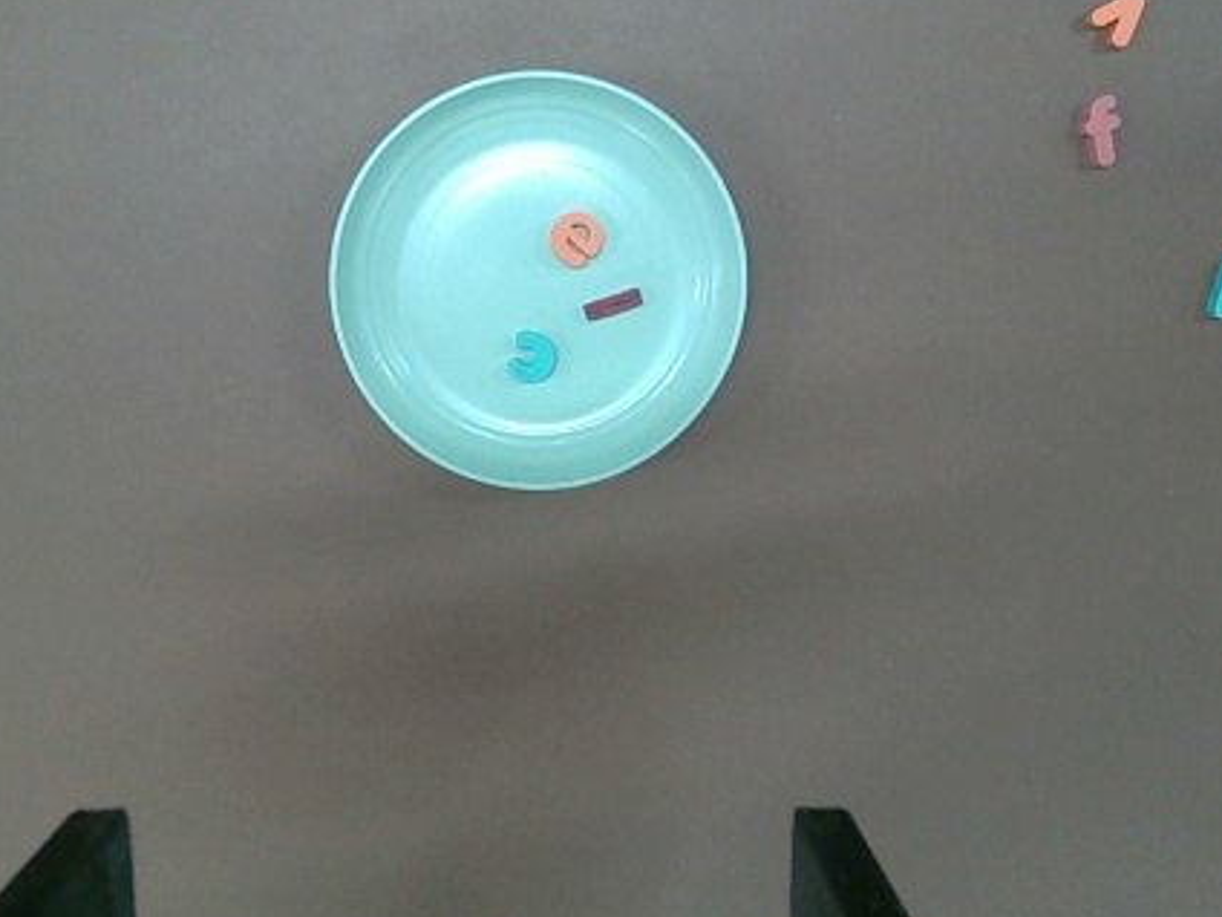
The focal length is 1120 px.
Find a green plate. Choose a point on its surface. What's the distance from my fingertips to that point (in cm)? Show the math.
Where the fingertips would meet: at (466, 833), depth ≈ 16.4 cm
Green plate: at (427, 402), depth ≈ 55.1 cm
Ahead = object depth − fingertip depth = 55.1 − 16.4 = 38.7 cm
Right of the fingertips ≈ -4.3 cm
Down from the fingertips ≈ -6.6 cm
Total distance = √(ahead² + right² + down²) = √(38.7² + (-4.3)² + (-6.6)²) = 39.5 cm
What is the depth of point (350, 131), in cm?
54.0
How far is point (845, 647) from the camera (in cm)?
59.0
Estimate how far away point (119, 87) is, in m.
0.536
